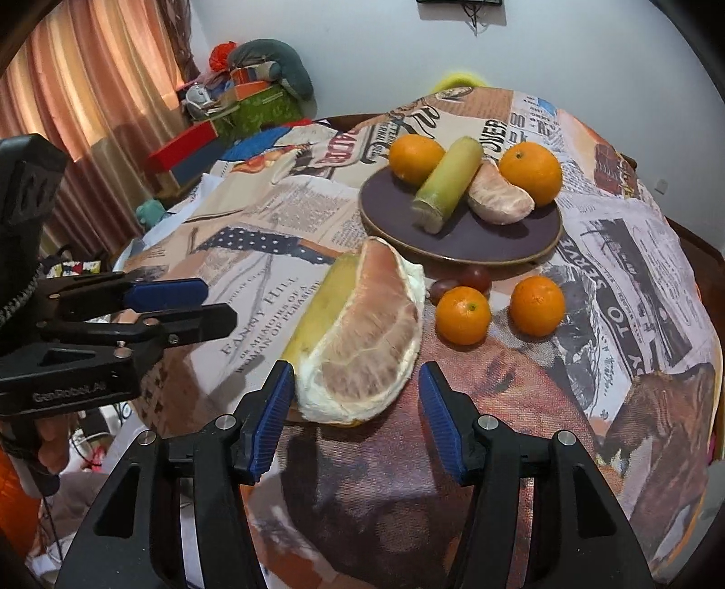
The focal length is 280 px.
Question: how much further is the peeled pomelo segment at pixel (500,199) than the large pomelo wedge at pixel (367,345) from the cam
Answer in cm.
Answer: ~6.8 centimeters

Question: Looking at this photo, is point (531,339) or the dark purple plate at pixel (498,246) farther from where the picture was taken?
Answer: the dark purple plate at pixel (498,246)

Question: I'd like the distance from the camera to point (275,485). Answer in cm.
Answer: ~11.7 centimeters

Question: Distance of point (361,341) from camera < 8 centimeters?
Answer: no

